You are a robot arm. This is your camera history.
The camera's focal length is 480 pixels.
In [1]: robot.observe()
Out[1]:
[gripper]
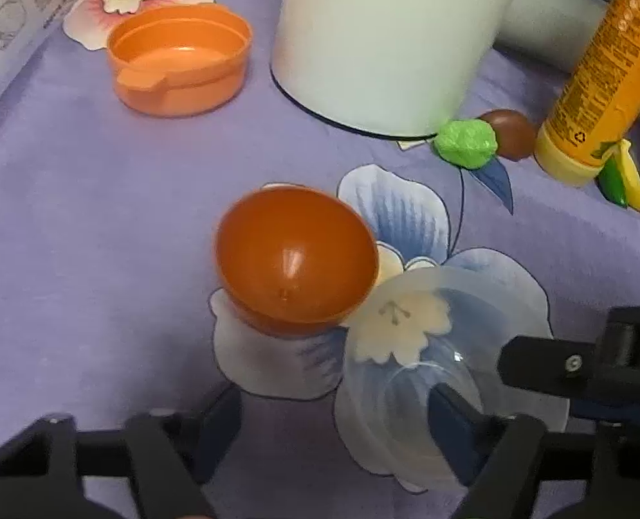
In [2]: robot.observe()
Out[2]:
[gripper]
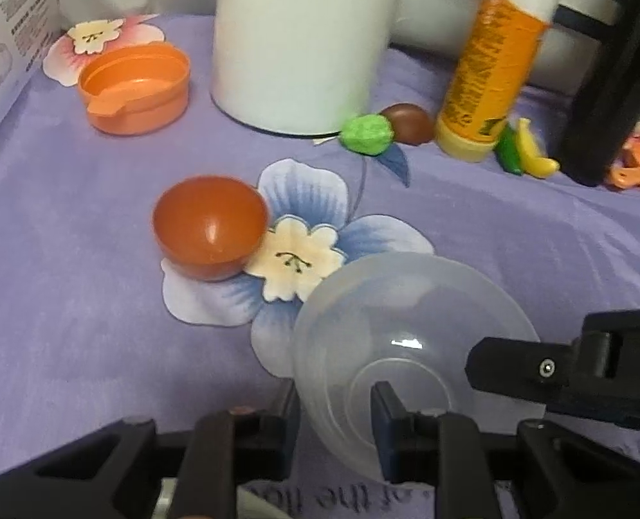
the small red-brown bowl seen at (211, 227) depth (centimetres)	27.7
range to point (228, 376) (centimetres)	23.5
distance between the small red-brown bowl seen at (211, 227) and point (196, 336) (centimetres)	6.7
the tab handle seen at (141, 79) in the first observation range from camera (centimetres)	23.3
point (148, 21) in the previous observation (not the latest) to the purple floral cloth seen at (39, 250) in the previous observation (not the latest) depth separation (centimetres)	8.3
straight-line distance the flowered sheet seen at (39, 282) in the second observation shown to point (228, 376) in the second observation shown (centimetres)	12.9
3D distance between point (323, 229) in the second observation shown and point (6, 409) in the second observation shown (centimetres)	22.0
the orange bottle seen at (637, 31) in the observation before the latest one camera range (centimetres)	21.0
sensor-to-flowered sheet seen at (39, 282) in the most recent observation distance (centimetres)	24.9
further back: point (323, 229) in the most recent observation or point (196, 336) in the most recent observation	point (323, 229) in the most recent observation
